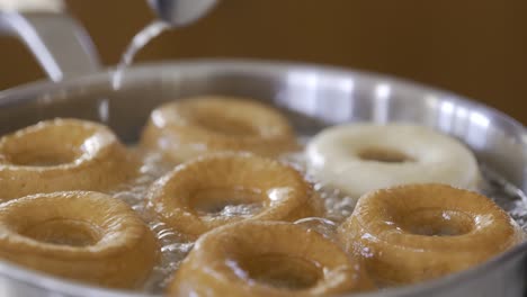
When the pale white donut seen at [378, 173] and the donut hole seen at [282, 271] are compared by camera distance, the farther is the pale white donut.
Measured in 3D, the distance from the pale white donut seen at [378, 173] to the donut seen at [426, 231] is 56 mm.
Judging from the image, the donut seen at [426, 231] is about 81 mm long.
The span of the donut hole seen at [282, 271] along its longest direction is 35 mm.
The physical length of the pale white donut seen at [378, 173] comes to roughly 89 mm.
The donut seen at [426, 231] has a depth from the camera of 544 mm.
